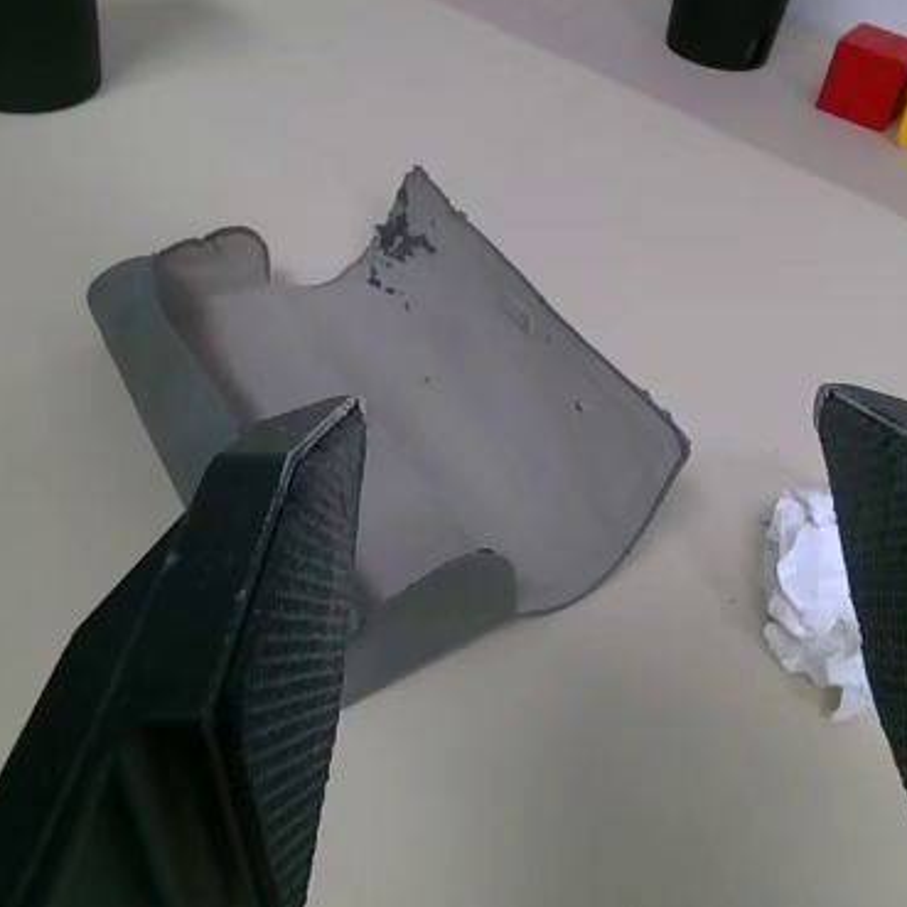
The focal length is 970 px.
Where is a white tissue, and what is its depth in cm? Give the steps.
Position in the image: (812, 630)
Opposite edges: (784, 494), (822, 687)
Apparent span = √((822 − 784)² + (687 − 494)²) = 197 px
True span ≈ 4.6 cm
Depth = focal length × true span ÷ apparent span = 970 × 4.6 ÷ 197 = 22.6 cm
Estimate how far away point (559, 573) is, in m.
0.25
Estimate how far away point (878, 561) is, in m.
0.09
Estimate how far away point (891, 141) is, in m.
0.49
